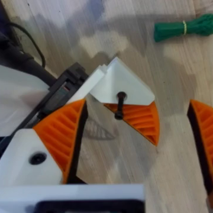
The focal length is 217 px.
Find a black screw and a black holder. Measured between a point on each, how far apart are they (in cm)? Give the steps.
Black screw: pixel (119, 103), depth ≈ 20.1 cm
Black holder: pixel (63, 89), depth ≈ 18.6 cm
Offset across the image ≈ 4.9 cm
Depth offset = 20.1 - 18.6 = 1.5 cm
Distance = √(offset across the image² + depth offset²) = √(4.9² + 1.5²) = 5.1 cm
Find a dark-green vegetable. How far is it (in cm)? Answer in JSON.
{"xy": [187, 28], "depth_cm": 33.3}
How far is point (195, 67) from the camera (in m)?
0.375
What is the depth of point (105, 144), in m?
0.427
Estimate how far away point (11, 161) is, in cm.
11.3
